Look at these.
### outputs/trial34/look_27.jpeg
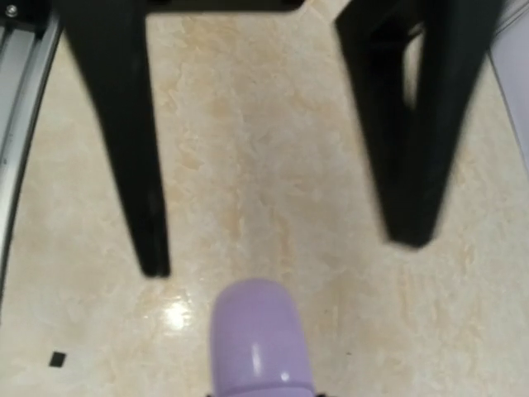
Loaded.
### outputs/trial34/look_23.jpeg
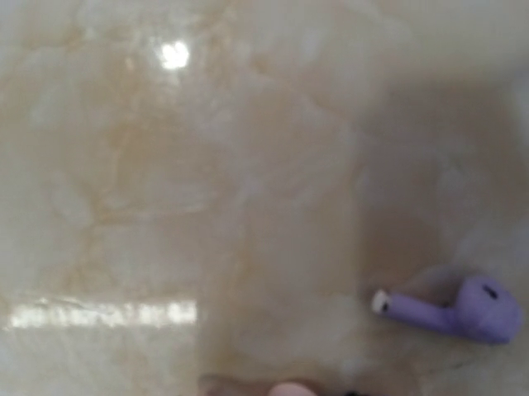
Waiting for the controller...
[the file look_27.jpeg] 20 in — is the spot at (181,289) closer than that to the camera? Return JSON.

{"estimate": true}

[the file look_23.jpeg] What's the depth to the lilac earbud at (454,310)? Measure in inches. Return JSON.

{"estimate_in": 3.6}

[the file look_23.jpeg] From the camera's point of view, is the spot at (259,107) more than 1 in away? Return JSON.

{"estimate": true}

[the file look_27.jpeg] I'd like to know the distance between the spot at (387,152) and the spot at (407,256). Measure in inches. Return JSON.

{"estimate_in": 14.8}

